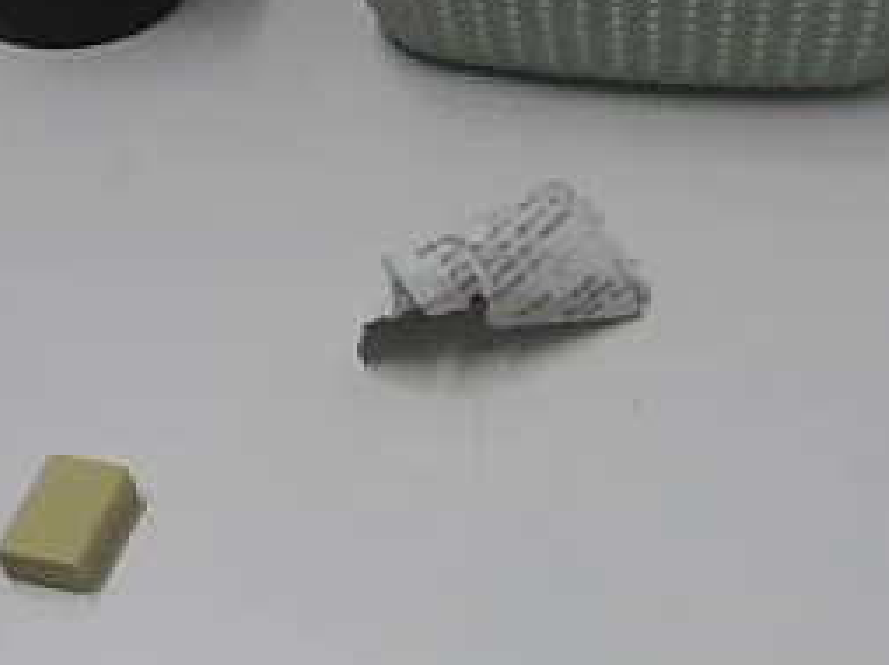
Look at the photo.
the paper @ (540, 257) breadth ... 3.1 cm
